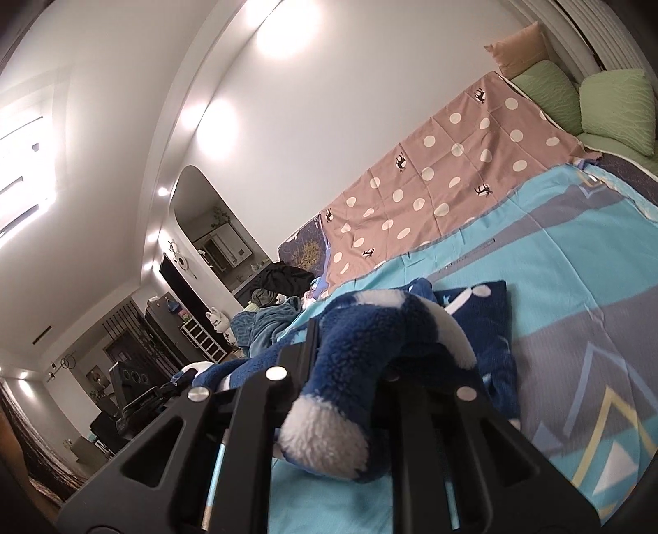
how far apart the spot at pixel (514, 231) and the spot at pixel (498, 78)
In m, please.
1.03 m
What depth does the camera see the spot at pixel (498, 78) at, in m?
0.81 m
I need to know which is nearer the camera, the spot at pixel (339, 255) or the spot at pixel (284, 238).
The spot at pixel (339, 255)
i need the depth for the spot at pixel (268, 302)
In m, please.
1.65 m
